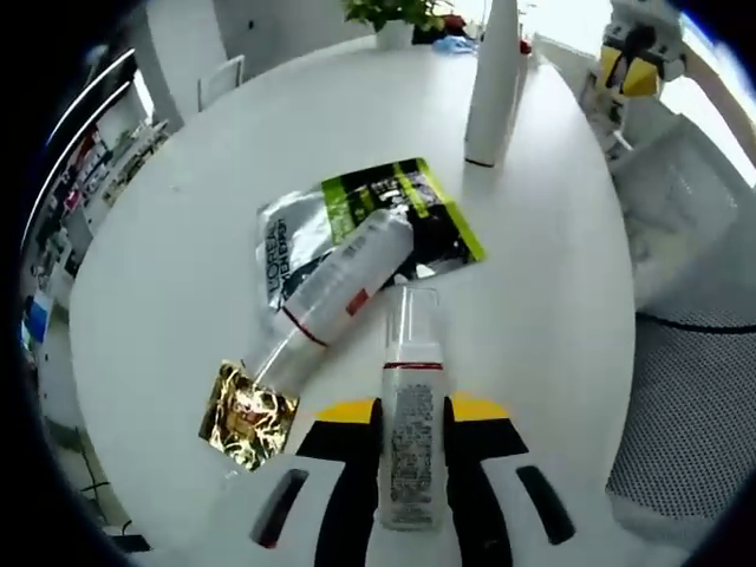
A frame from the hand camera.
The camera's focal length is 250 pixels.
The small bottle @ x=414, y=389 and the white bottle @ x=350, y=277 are 6.3 cm apart.
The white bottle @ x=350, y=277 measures 3.1 cm across.
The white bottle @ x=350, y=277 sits 12.5 cm from the camera.
